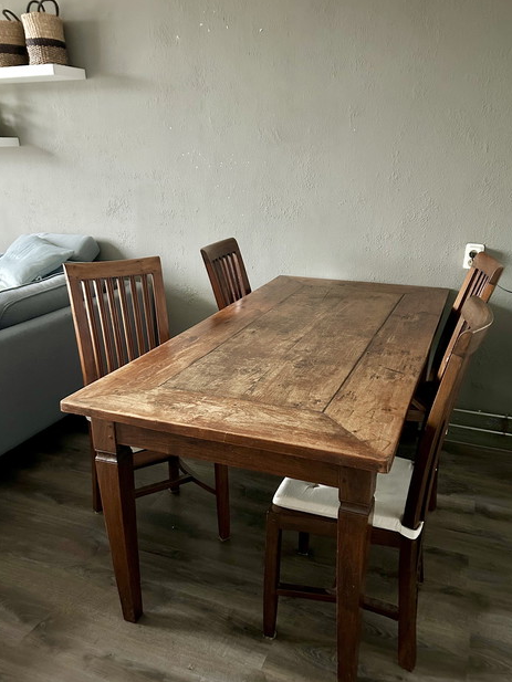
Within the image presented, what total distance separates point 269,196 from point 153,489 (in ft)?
5.11

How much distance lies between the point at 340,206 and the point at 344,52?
2.14 feet

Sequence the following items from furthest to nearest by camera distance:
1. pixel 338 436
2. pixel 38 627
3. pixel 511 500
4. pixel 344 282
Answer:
pixel 344 282 → pixel 511 500 → pixel 38 627 → pixel 338 436

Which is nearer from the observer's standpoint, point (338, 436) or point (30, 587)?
point (338, 436)

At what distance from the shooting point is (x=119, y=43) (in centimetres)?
283

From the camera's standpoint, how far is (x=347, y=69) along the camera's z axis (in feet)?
8.10

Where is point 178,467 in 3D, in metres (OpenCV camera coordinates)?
(-0.30, 0.48, 2.11)

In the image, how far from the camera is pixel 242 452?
4.21 feet

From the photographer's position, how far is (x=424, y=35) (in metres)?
2.32

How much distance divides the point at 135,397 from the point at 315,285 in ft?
4.50

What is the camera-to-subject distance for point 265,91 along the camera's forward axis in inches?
103

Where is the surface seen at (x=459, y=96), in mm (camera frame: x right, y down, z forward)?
(851, -1021, 2335)

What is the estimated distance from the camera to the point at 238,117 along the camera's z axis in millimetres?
2706

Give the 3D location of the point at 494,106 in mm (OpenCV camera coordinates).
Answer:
(982, -963, 2293)

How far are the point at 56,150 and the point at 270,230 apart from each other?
1339 millimetres

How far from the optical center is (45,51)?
2.79m

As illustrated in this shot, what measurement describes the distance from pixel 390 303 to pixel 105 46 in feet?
6.47

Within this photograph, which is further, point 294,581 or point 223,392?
point 294,581

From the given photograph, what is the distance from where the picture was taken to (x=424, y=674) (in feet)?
4.84

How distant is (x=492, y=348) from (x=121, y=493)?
187 centimetres

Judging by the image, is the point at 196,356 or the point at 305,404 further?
the point at 196,356

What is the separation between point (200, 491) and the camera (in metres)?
2.30

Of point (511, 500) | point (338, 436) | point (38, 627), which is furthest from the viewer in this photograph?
point (511, 500)
